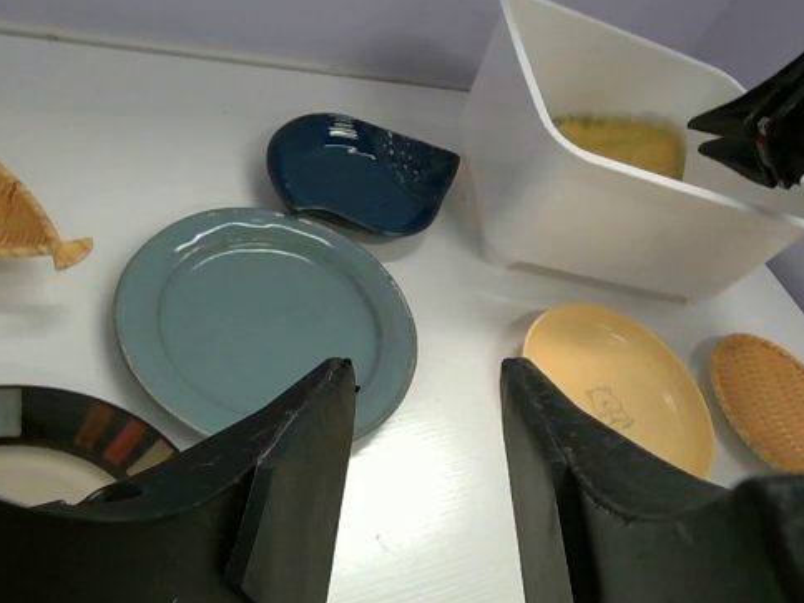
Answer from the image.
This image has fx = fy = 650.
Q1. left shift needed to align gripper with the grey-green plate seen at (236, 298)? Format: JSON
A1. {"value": true}

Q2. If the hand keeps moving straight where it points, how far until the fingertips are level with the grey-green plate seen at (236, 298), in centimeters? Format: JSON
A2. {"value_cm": 22.7}

